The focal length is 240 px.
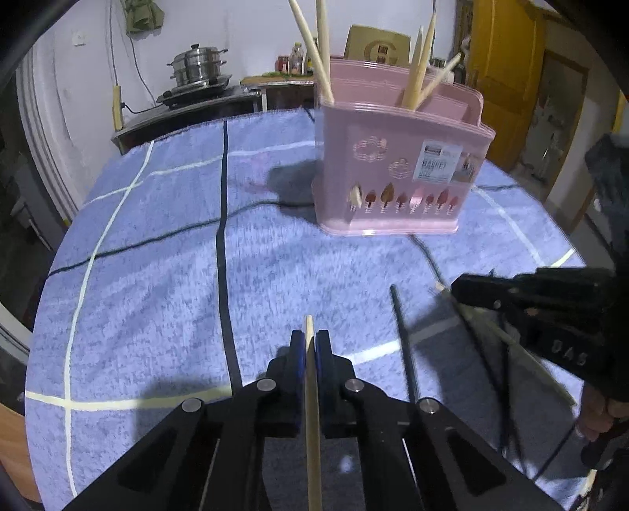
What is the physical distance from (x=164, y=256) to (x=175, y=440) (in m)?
0.17

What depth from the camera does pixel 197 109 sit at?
78.8 cm

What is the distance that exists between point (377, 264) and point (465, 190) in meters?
0.11

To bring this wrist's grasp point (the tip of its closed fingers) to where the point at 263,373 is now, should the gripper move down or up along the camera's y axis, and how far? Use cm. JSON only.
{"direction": "down", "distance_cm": 2.2}

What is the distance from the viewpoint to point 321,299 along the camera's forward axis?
16.2 cm

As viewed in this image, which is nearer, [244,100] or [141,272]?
[141,272]

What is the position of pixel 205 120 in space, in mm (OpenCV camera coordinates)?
(-494, -722, 879)

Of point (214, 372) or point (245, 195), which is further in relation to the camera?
point (245, 195)

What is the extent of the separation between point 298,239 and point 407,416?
157 mm

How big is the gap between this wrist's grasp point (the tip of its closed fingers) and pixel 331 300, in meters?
0.04

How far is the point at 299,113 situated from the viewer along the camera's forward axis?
400 millimetres

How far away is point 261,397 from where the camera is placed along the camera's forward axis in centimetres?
7.4

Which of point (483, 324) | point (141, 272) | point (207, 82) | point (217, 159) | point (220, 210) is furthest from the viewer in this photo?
point (207, 82)

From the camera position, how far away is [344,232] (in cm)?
20.1

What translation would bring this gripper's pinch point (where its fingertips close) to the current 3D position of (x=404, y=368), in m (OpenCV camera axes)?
(0.057, 0.022, 0.003)

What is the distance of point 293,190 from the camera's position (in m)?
0.24

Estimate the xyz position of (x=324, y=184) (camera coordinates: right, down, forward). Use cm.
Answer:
(1.0, -7.2, 18.2)

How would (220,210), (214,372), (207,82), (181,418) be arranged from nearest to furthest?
(181,418) < (214,372) < (220,210) < (207,82)

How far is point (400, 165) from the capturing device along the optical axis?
158mm

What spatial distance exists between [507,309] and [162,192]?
0.35 m

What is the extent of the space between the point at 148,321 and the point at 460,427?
0.617ft

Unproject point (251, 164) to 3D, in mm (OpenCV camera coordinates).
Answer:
(-77, -142, 281)

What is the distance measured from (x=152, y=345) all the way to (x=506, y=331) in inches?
10.37

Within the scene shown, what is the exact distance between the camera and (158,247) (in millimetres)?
190

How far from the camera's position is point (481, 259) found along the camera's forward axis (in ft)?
0.62

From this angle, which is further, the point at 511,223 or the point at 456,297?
the point at 511,223

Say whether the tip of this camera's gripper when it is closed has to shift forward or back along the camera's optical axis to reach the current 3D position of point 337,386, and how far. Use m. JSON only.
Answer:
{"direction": "back", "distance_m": 0.050}
